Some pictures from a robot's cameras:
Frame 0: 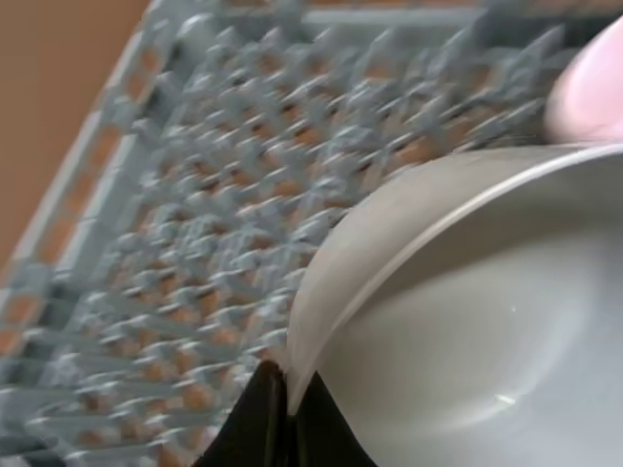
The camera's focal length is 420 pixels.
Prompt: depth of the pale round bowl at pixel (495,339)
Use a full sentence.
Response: The range from the camera to the pale round bowl at pixel (495,339) is 131 millimeters.

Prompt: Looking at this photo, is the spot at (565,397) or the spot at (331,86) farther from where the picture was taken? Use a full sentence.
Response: Comparing how far the spot at (565,397) and the spot at (331,86) are from the camera, the farther is the spot at (331,86).

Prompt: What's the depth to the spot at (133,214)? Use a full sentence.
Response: Looking through the camera, the spot at (133,214) is about 424 millimeters away.

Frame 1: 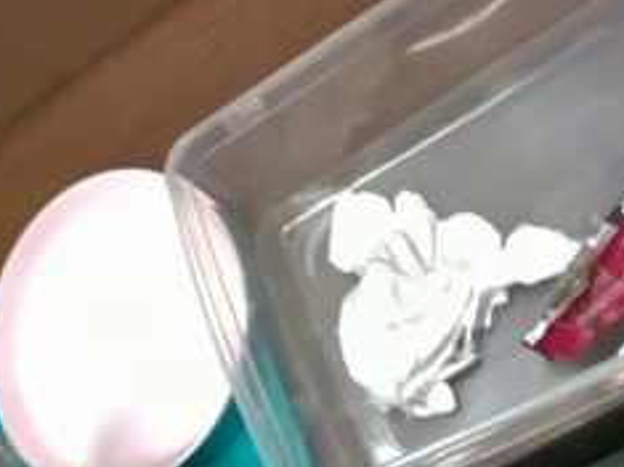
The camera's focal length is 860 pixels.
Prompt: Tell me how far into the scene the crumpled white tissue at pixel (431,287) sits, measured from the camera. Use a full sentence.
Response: Seen from the camera, the crumpled white tissue at pixel (431,287) lies at a depth of 409 millimeters.

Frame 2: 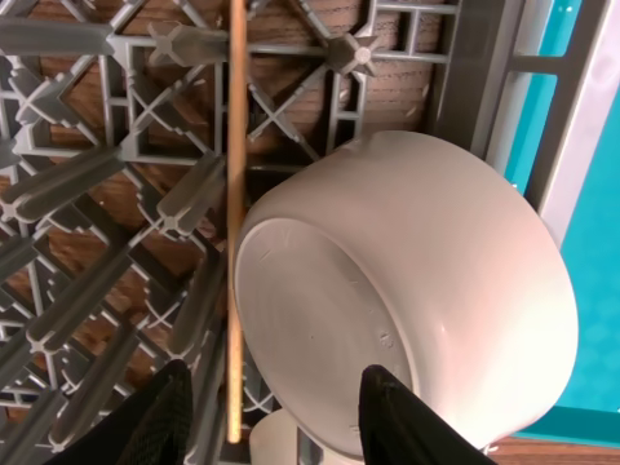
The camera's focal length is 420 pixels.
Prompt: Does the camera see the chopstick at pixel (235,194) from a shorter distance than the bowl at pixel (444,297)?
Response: nope

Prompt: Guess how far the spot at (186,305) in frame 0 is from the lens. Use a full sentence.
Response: The spot at (186,305) in frame 0 has a depth from the camera of 381 millimeters.

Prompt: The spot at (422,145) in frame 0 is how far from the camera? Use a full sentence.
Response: The spot at (422,145) in frame 0 sits 360 millimeters from the camera.

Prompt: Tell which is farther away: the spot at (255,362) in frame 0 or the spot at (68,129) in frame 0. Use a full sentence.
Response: Of the two, the spot at (255,362) in frame 0 and the spot at (68,129) in frame 0, the farther is the spot at (68,129) in frame 0.

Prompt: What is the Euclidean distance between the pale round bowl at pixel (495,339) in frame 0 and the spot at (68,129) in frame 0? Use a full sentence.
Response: Measured point to point, the pale round bowl at pixel (495,339) in frame 0 and the spot at (68,129) in frame 0 are 559 millimeters apart.

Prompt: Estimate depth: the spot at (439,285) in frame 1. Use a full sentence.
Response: In camera coordinates, the spot at (439,285) in frame 1 has a depth of 409 millimeters.

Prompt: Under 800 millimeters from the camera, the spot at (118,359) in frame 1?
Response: yep

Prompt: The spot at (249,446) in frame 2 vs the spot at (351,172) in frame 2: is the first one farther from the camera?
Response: yep

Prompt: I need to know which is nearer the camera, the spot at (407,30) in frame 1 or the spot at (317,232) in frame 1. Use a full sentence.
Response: Between the spot at (317,232) in frame 1 and the spot at (407,30) in frame 1, the nearer to the camera turns out to be the spot at (407,30) in frame 1.

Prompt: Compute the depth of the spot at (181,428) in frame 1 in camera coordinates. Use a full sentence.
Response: The camera is separated from the spot at (181,428) in frame 1 by 467 millimeters.

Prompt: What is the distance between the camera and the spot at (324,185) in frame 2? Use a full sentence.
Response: Measured from the camera, the spot at (324,185) in frame 2 is 123 millimeters away.

